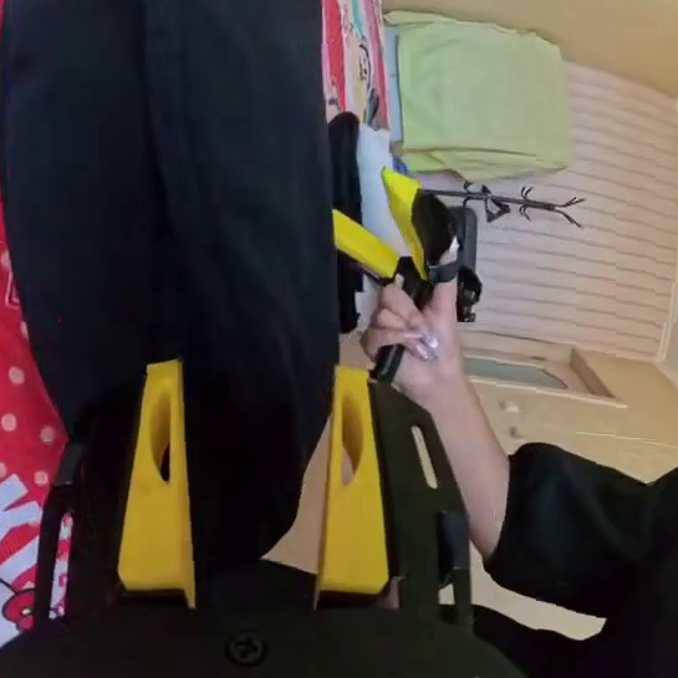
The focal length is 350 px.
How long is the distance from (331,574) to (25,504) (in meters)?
0.127

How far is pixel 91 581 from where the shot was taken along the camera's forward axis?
0.045 m

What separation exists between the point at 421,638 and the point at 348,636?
1.3 centimetres

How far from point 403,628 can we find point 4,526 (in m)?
0.144

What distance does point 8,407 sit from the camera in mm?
88

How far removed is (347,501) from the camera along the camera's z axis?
7.5cm

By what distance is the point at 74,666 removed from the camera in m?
0.027

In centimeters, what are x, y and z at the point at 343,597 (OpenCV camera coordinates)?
(0.3, 5.0, 5.7)

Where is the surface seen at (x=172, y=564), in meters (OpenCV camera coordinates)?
(-0.031, 0.044, 0.054)

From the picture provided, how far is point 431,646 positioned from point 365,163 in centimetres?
55.2

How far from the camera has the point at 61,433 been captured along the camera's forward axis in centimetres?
11.1

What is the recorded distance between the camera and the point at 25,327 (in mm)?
96

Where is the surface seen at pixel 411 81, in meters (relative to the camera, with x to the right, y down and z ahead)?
(0.487, -1.483, 1.757)

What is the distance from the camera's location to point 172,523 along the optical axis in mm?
62

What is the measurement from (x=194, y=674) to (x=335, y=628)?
0.078 ft

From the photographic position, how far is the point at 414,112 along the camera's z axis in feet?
6.005

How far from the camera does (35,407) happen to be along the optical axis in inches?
3.94
